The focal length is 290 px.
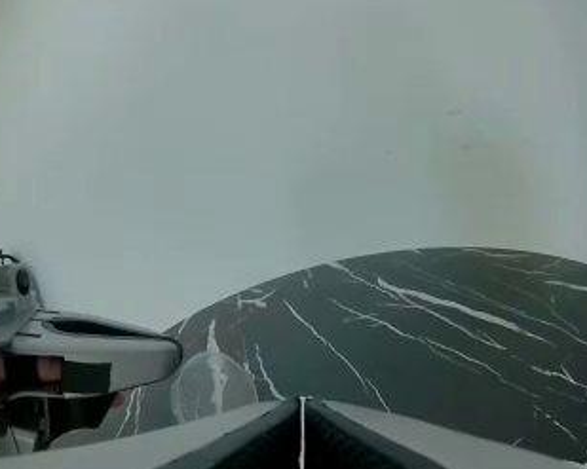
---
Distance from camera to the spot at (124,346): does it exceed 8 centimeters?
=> Yes
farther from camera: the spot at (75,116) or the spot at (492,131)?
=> The spot at (75,116)
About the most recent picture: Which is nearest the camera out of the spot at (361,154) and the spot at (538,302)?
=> The spot at (538,302)
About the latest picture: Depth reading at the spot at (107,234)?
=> 90.9 centimeters
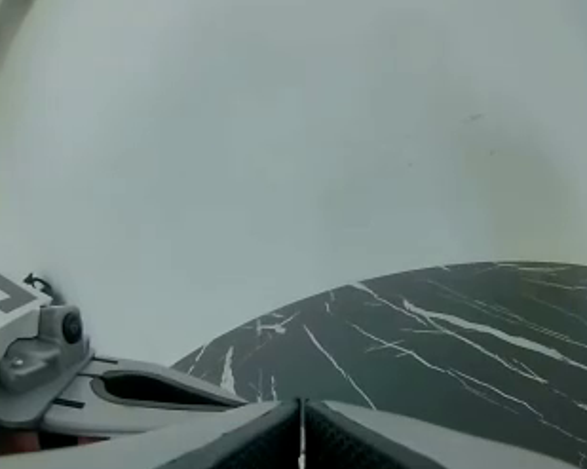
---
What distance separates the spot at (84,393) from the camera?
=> 11.9 centimeters
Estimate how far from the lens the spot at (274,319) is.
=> 58.3 centimeters
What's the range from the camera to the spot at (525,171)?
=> 44.7 centimeters
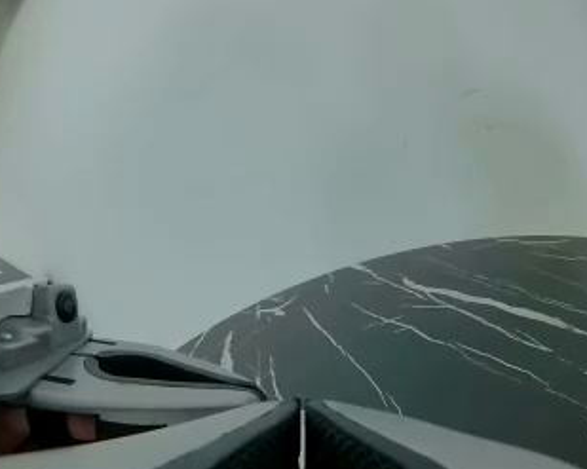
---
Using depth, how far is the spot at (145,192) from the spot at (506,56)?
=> 97.1 centimeters
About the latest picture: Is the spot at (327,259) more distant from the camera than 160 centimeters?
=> No
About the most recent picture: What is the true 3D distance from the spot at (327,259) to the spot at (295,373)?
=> 38.7 centimeters
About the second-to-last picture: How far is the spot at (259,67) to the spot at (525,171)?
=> 61.0 centimeters
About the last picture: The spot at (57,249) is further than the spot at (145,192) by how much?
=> 37.0 centimeters
